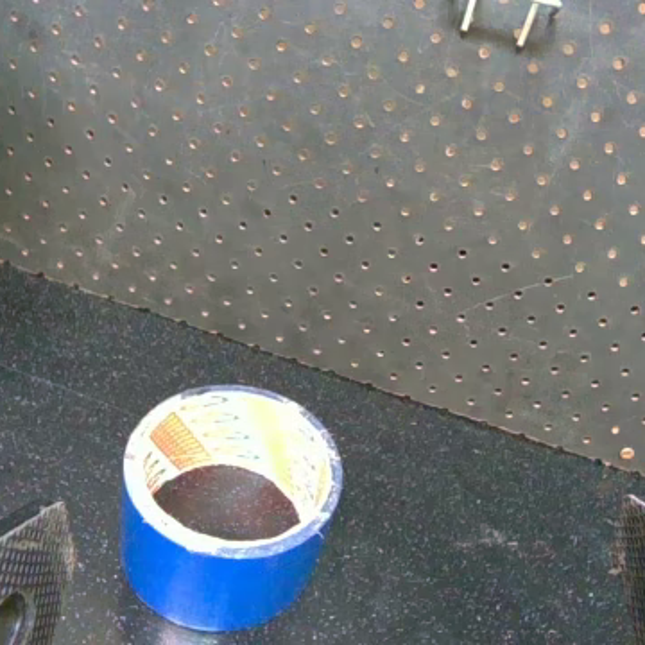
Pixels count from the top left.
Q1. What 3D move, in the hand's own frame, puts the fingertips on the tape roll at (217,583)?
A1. left: 1.9 inches, then down: 4.3 inches, then forward: 2.7 inches

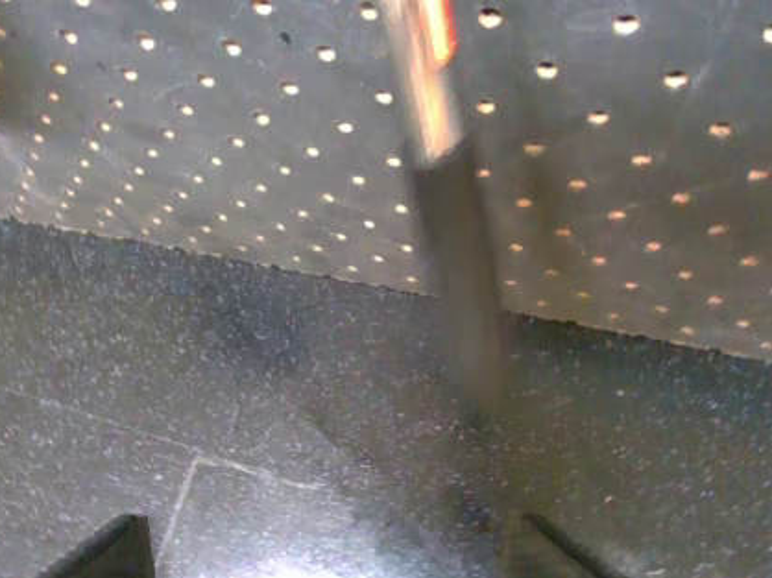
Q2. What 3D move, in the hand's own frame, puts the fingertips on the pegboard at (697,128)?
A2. right: 3.2 inches, then up: 2.0 inches, then forward: 2.7 inches

